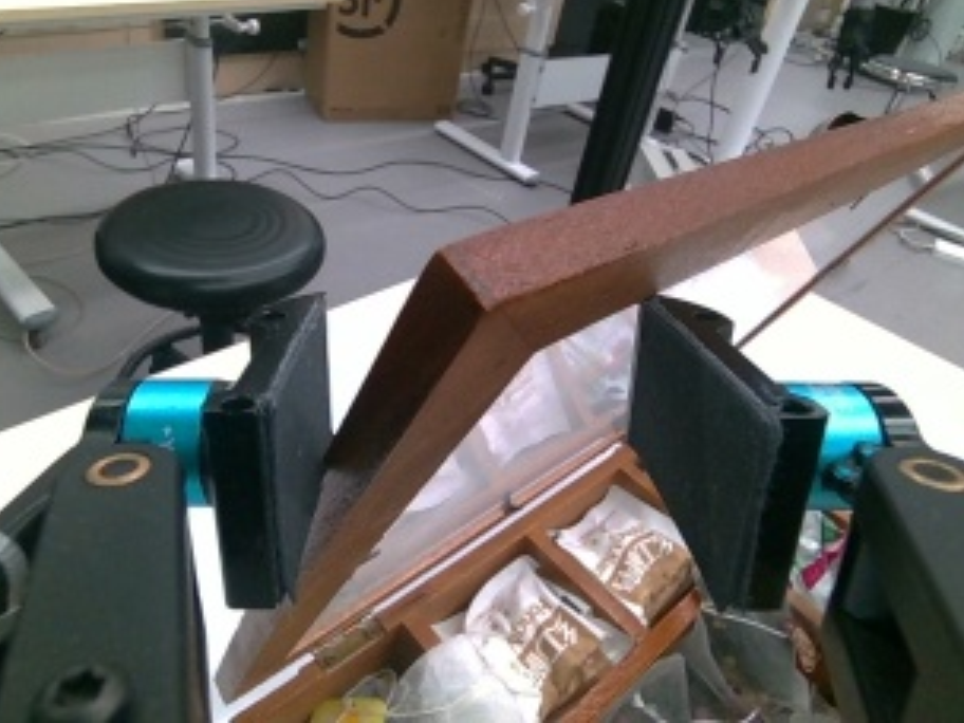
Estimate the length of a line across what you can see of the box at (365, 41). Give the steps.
True size ≈ 55.0 cm
Edges: (309, 41), (464, 41)
Size in pixels = 464 − 309 = 155 px
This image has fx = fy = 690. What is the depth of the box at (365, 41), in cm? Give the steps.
Depth = focal length × true size / size in pixels = 690 × 55.0 / 155 = 244.8 cm
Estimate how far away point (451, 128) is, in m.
2.465
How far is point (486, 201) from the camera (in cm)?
214.1
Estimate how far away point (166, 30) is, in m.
1.681
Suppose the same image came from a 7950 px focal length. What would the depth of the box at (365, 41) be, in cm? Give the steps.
Depth = focal length × true size / size in pixels = 7950 × 55.0 / 155 = 2821.0 cm
